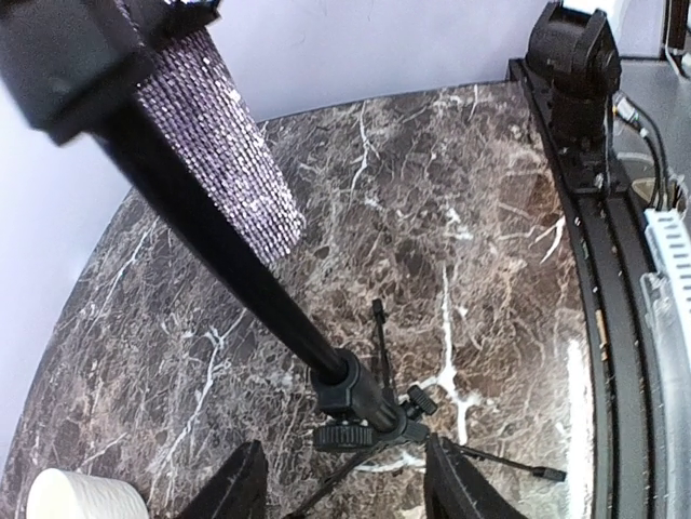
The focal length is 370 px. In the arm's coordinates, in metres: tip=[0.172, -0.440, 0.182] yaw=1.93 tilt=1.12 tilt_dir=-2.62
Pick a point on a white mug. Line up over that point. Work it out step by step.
White mug: pixel (61, 494)
Spot straight below the gripper: (424, 484)
Error right in the picture ≈ -0.306 m
Error up in the picture ≈ -0.040 m
Picture right, in the arm's axes = (cos(yaw), sin(yaw)) = (cos(1.93), sin(1.93)) = (-0.352, 0.936)
Picture up, in the arm's axes = (-sin(yaw), cos(yaw)) = (-0.936, -0.352)
Move = error right × picture right + error up × picture up = -0.306 × (-0.352, 0.936) + (-0.040) × (-0.936, -0.352) = (0.145, -0.272) m
Target = tip + move = (0.172, -0.440) + (0.145, -0.272) = (0.317, -0.712) m
Length of the move = √(0.145² + (-0.272)²) = 0.308 m
Lined up to begin with (within 0.02 m)? 0.308 ≥ 0.02, so no
